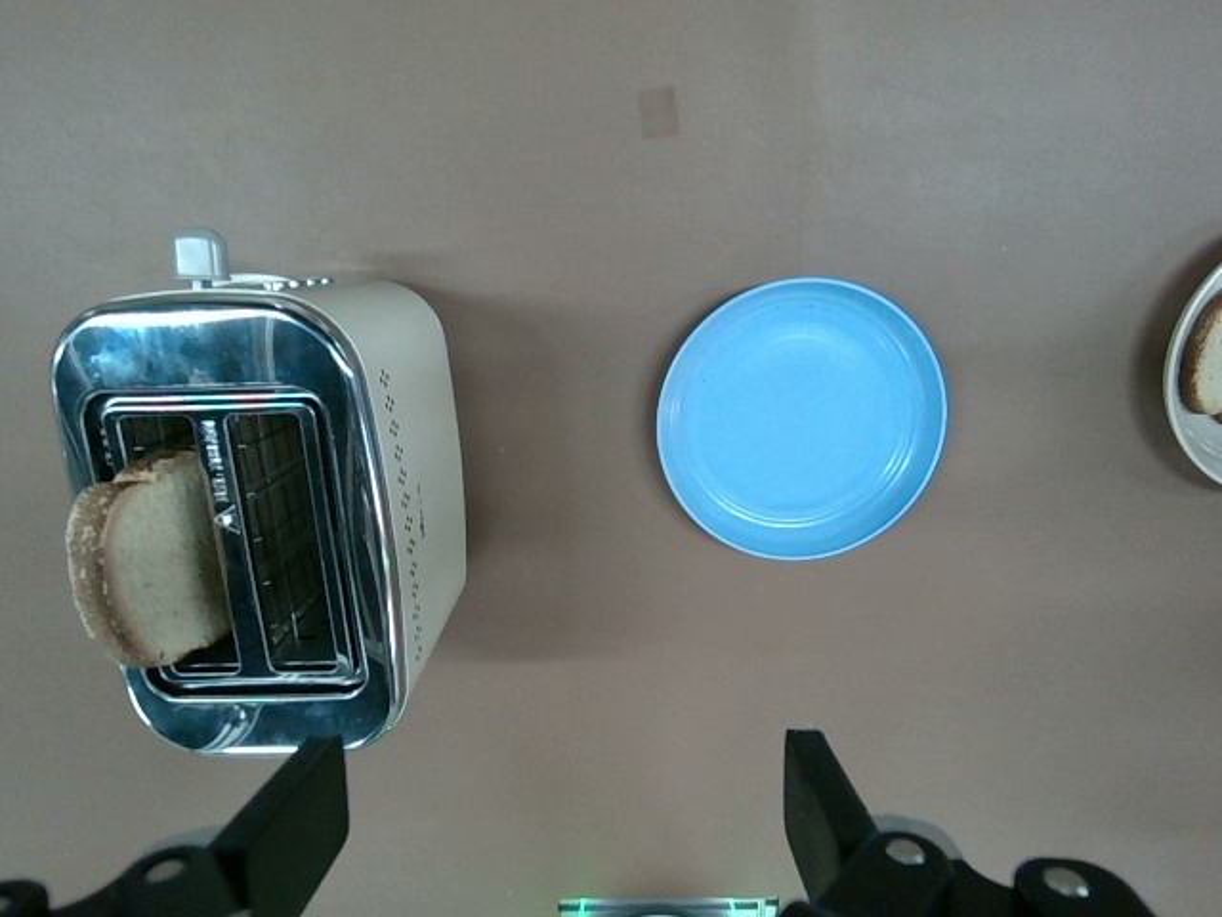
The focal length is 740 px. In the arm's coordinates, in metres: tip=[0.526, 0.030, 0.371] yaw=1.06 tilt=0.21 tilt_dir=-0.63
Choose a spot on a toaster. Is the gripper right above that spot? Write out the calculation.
Toaster: at (308, 390)
Where the gripper would land: (615, 396)
Offset right in the picture ≈ -0.137 m
Offset up in the picture ≈ 0.042 m
Picture right, in the arm's axes = (cos(yaw), sin(yaw)) = (cos(1.06), sin(1.06)) = (0.489, 0.872)
Picture up, in the arm's axes = (-sin(yaw), cos(yaw)) = (-0.872, 0.489)
Move = offset right * picture right + offset up * picture up = -0.137 * (0.489, 0.872) + 0.042 * (-0.872, 0.489) = (-0.104, -0.099) m
Target = tip + move = (0.526, 0.030) + (-0.104, -0.099) = (0.422, -0.069) m
Distance to move = sqrt((-0.104)^2 + (-0.099)^2) = 0.144 m
Lined up (within 0.02 m)? 0.144 >= 0.02, so no
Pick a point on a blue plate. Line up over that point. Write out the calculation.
Blue plate: at (804, 396)
Where the gripper would land: (615, 396)
Offset right in the picture ≈ 0.133 m
Offset up in the picture ≈ -0.001 m
Picture right, in the arm's axes = (cos(yaw), sin(yaw)) = (cos(1.06), sin(1.06)) = (0.489, 0.872)
Picture up, in the arm's axes = (-sin(yaw), cos(yaw)) = (-0.872, 0.489)
Move = offset right * picture right + offset up * picture up = 0.133 * (0.489, 0.872) + (-0.001) * (-0.872, 0.489) = (0.066, 0.115) m
Target = tip + move = (0.526, 0.030) + (0.066, 0.115) = (0.592, 0.145) m
Distance to move = sqrt(0.066^2 + 0.115^2) = 0.133 m
Lined up to begin with (within 0.02 m)? 0.133 >= 0.02, so no
